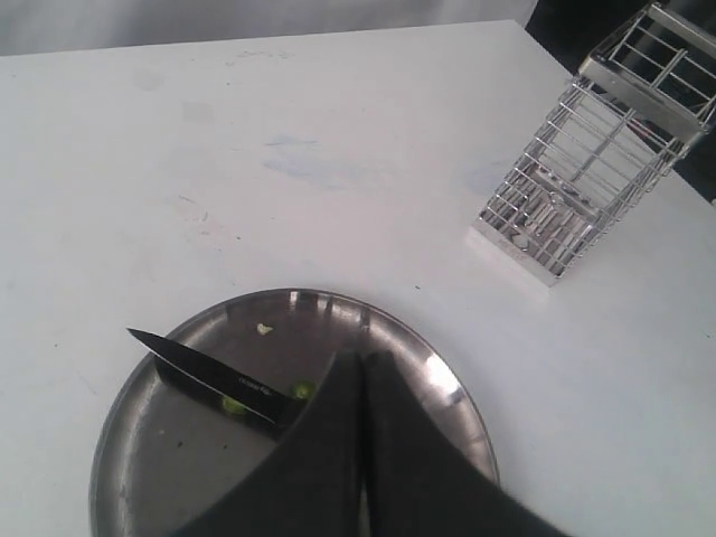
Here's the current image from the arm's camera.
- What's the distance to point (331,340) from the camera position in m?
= 0.421
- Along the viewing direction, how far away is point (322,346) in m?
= 0.417
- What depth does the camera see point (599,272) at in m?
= 0.573
